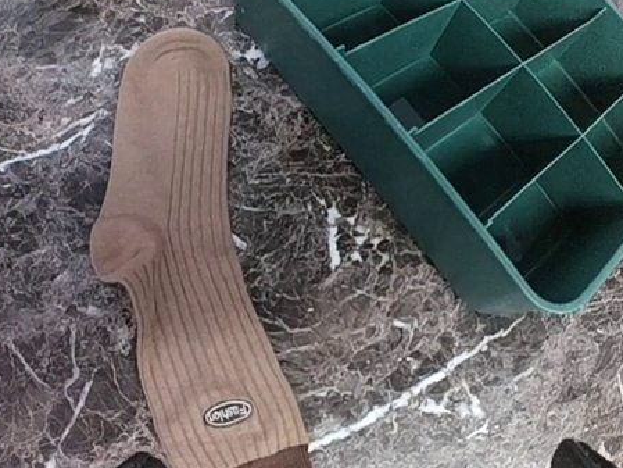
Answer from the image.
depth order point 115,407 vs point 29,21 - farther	Point 29,21.
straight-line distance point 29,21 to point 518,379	442 millimetres.
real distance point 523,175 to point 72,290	311 millimetres.
